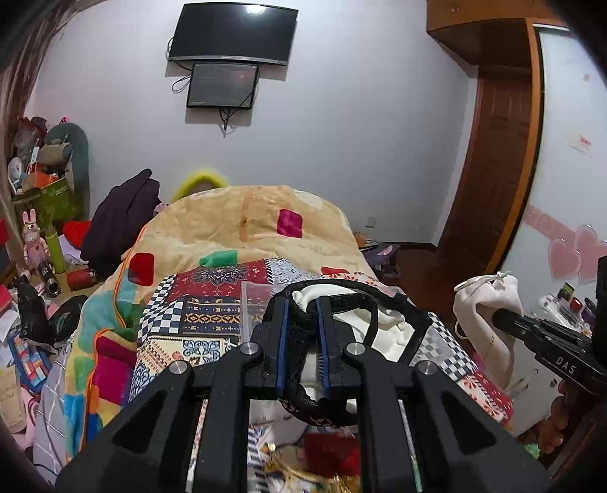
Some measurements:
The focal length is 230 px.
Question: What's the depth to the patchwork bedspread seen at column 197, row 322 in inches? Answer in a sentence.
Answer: The patchwork bedspread seen at column 197, row 322 appears at a camera distance of 11.9 inches.

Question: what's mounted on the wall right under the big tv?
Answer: a smaller dark screen-like panel

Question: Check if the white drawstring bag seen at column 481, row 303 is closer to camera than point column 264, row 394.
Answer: no

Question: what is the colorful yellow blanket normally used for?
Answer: it's used to keep someone warm in bed.

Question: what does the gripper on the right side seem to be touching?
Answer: a white cloth bag

